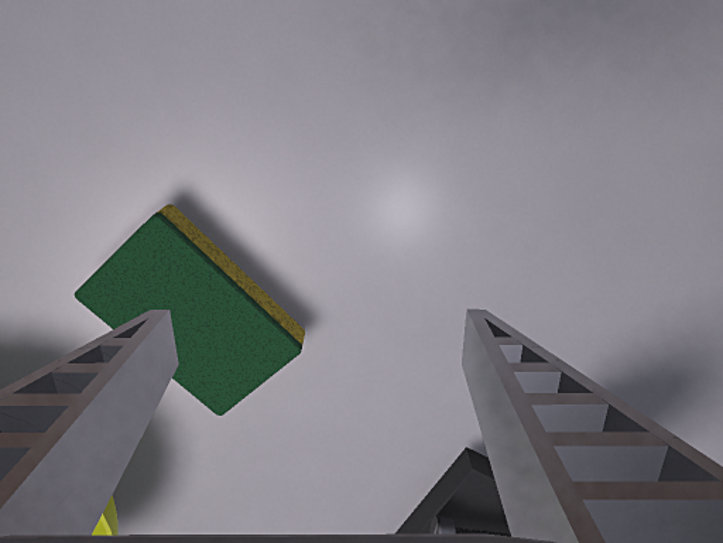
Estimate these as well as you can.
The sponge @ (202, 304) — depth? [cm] 28.9 centimeters
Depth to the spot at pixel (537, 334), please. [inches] 12.7 inches
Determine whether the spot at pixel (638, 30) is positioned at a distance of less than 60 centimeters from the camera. yes
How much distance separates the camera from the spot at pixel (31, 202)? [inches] 11.5 inches
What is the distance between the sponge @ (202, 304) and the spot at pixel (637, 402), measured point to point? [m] 0.288 meters
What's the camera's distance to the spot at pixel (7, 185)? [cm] 28.8 centimeters
